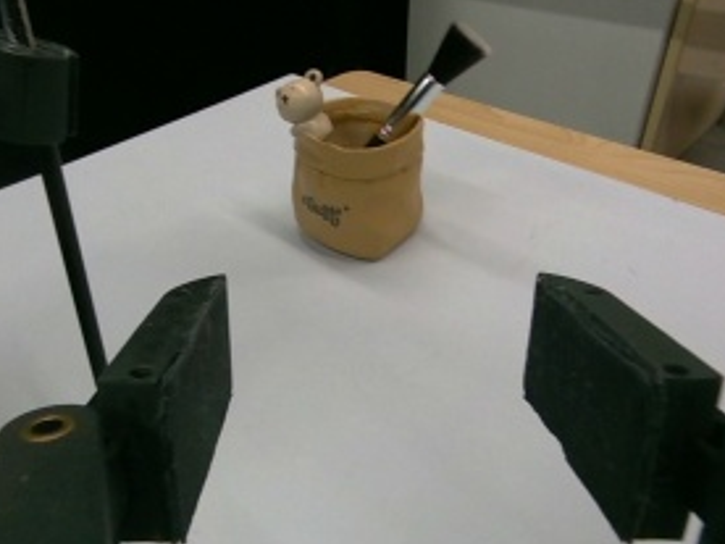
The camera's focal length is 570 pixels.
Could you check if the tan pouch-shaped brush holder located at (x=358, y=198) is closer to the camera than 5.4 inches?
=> No
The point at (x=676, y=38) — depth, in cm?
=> About 129.4 centimetres
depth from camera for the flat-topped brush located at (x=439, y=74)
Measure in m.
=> About 0.319 metres
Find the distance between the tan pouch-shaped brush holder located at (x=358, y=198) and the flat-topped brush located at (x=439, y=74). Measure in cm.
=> About 8.1 centimetres
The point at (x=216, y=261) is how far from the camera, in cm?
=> About 36.5 centimetres
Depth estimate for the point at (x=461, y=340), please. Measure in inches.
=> About 11.9 inches
